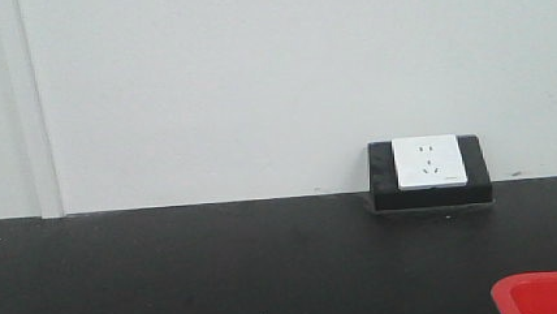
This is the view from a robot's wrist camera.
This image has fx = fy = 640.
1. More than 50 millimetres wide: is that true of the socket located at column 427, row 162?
Yes.
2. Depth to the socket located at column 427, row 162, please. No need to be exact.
83 centimetres from the camera.
